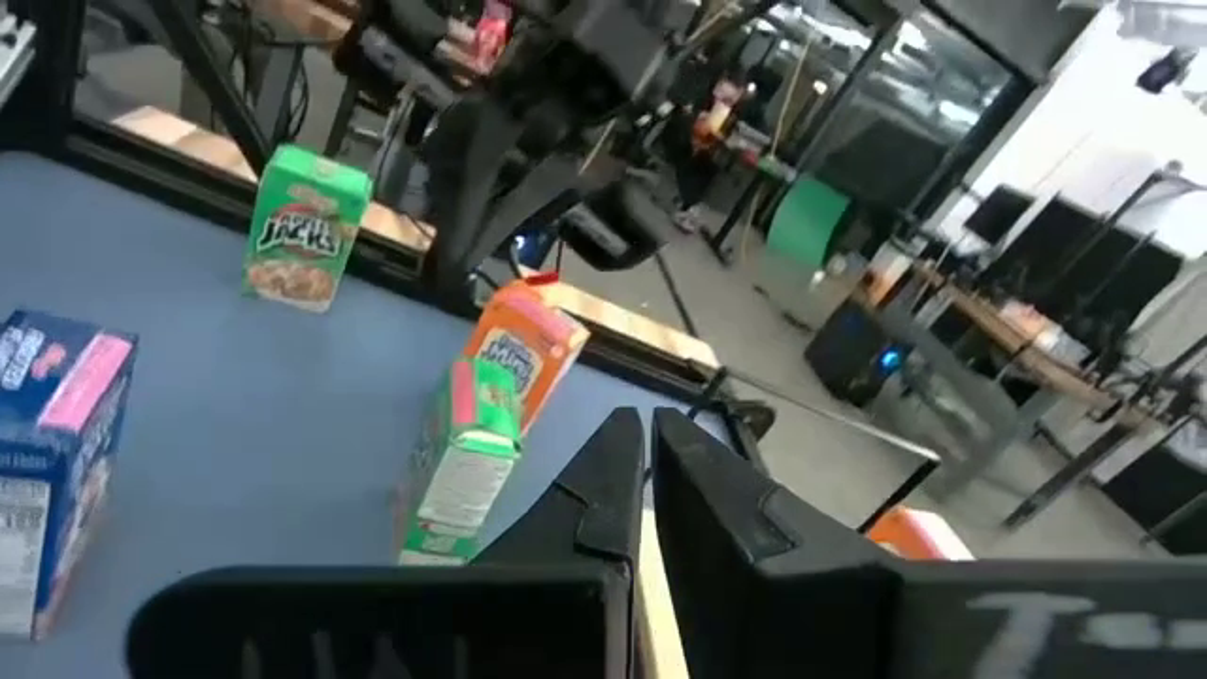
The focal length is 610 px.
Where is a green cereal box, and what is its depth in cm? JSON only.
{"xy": [315, 191], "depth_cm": 49.2}
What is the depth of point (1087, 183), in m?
4.083
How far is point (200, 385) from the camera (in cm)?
41.3
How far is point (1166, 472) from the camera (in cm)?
351.4
